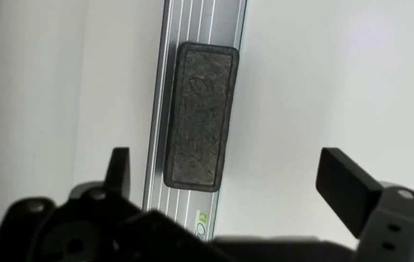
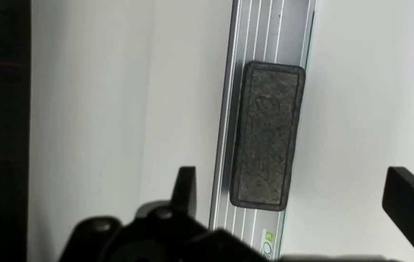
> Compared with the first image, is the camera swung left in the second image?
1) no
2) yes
2
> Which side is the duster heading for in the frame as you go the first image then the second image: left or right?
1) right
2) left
1
